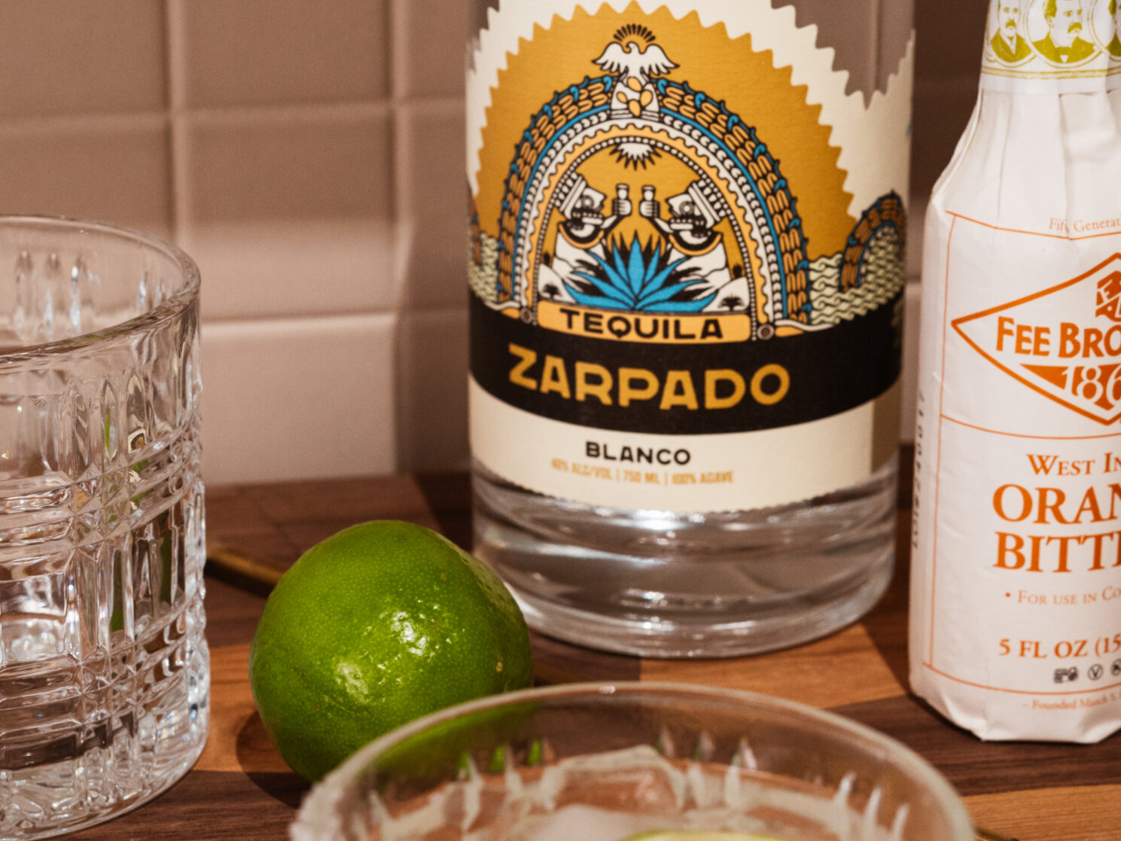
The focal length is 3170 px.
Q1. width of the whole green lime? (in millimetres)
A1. ~50 mm.

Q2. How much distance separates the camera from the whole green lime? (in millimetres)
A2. ~582 mm.

